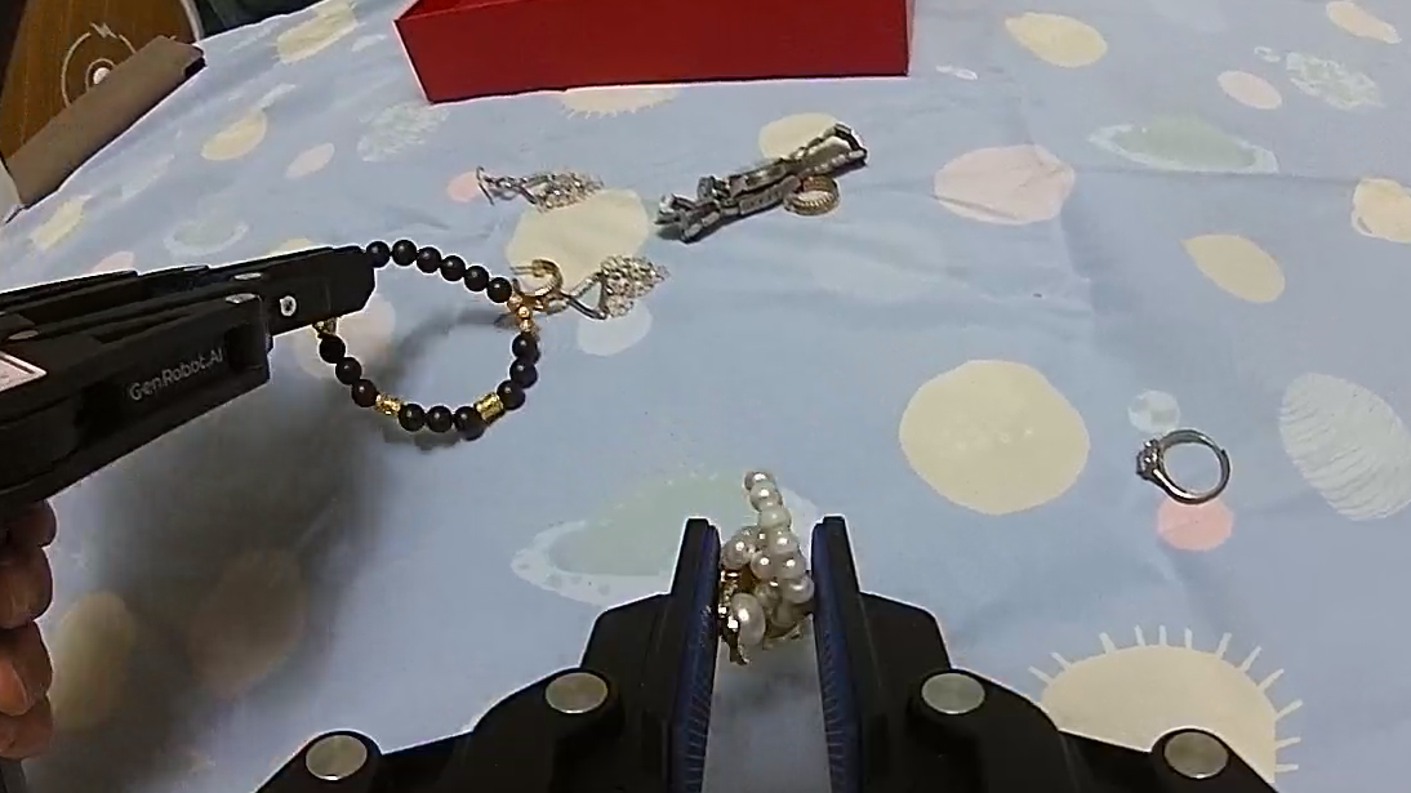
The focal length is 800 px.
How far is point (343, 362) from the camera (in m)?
0.230
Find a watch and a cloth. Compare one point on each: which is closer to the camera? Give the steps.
Watch: at (762, 190), depth ≈ 27.0 cm
Cloth: at (1151, 206), depth ≈ 24.5 cm
Comparison: 24.5 < 27.0
Closer: cloth
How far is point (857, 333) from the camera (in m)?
0.227
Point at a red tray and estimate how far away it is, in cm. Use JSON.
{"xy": [661, 39], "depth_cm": 32.5}
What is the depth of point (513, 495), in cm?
20.5
